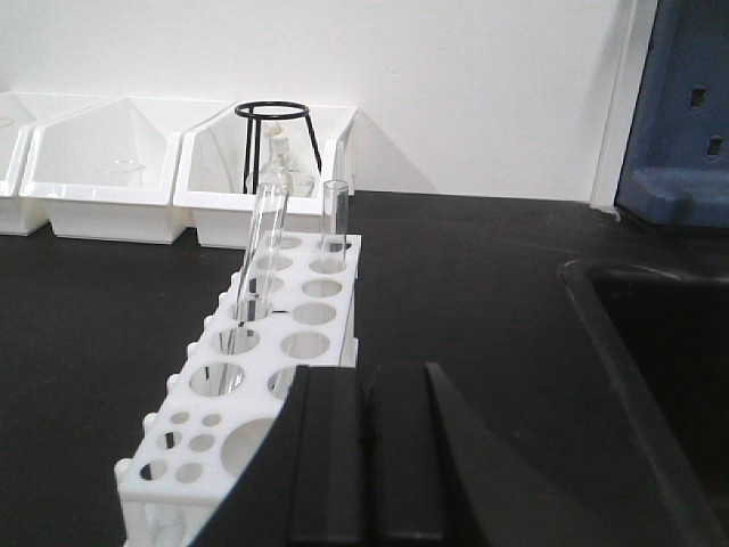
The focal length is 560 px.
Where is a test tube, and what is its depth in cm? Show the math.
Location: (335, 210)
Opposite edges: (331, 273), (337, 180)
Apparent span = √((337 − 331)² + (273 − 180)²) = 93 px
Real span ≈ 5.7 cm
Depth = focal length × real span / apparent span = 560 × 5.7 / 93 = 34.3 cm
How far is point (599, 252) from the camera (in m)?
0.602
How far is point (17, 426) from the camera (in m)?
0.351
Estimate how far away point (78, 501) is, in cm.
30.1
